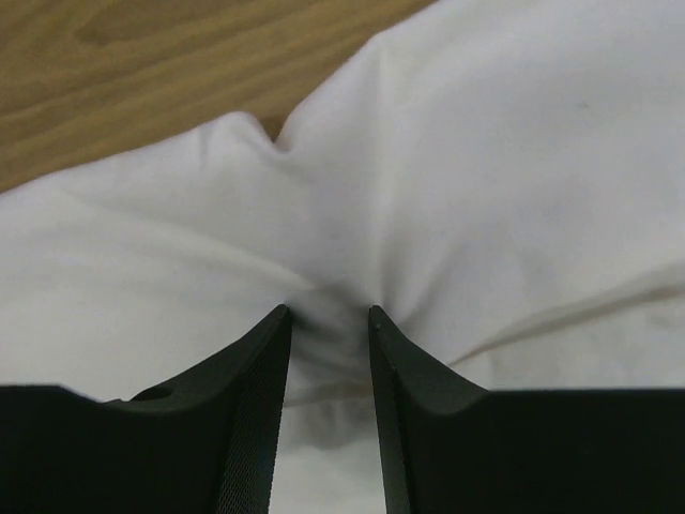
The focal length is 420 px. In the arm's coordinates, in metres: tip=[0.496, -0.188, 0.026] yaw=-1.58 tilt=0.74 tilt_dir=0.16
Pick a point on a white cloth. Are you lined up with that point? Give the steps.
White cloth: pixel (478, 181)
Going straight down, the gripper lands at: (328, 313)
Offset right in the image ≈ 0.051 m
Offset up in the image ≈ 0.046 m
Image right, in the arm's axes = (cos(yaw), sin(yaw)) = (cos(-1.58), sin(-1.58)) = (-0.009, -1.000)
Image up, in the arm's axes = (-sin(yaw), cos(yaw)) = (1.000, -0.009)
Move = offset right × image right + offset up × image up = 0.051 × (-0.009, -1.000) + 0.046 × (1.000, -0.009) = (0.046, -0.051) m
Target = tip + move = (0.496, -0.188) + (0.046, -0.051) = (0.542, -0.239) m
Length of the move = √(0.046² + (-0.051)²) = 0.069 m
Lined up (within 0.02 m)? 0.069 ≥ 0.02, so no
